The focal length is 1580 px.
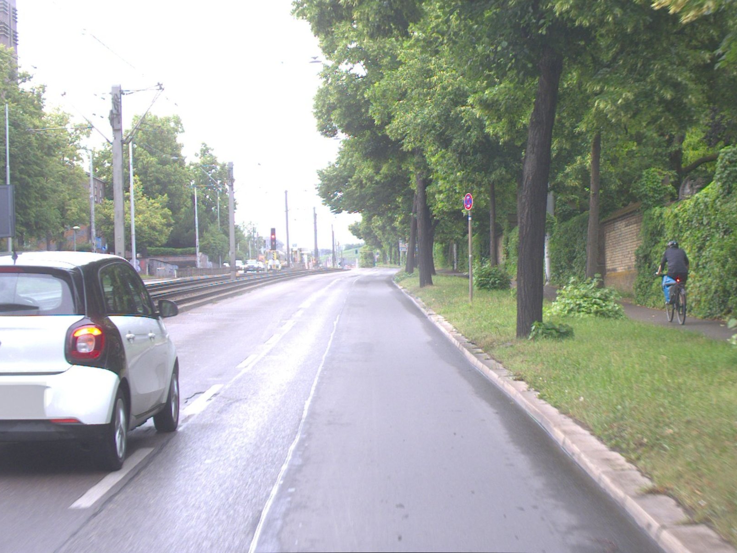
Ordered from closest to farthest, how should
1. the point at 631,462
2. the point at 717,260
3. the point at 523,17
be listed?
the point at 631,462 → the point at 523,17 → the point at 717,260

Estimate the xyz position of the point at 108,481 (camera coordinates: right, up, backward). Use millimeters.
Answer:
(-1673, -1310, -10191)

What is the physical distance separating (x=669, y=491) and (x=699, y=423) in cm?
241

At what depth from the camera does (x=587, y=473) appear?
10969 millimetres

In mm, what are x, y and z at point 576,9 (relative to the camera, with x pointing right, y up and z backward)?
(2489, 3165, -18815)

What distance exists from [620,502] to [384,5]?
12596mm

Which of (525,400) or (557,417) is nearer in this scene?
(557,417)

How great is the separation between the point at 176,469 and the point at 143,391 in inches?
25.3

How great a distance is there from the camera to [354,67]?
57649 mm

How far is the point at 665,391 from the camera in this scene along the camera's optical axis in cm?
1393

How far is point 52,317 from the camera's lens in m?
10.0

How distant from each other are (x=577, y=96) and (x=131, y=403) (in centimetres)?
1599

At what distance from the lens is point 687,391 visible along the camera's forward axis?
45.5ft

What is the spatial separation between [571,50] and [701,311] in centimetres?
972

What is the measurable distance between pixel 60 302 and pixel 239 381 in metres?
8.63

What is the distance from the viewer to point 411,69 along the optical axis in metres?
45.4

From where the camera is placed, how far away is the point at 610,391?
14.5 meters

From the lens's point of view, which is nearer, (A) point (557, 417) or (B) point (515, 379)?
(A) point (557, 417)

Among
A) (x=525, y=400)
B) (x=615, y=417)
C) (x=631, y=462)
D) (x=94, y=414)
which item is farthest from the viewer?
(x=525, y=400)

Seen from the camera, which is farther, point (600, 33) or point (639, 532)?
point (600, 33)

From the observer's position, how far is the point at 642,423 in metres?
11.8

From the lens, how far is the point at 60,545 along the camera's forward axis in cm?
825

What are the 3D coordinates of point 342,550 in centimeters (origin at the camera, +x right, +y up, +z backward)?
(-13, -140, -814)
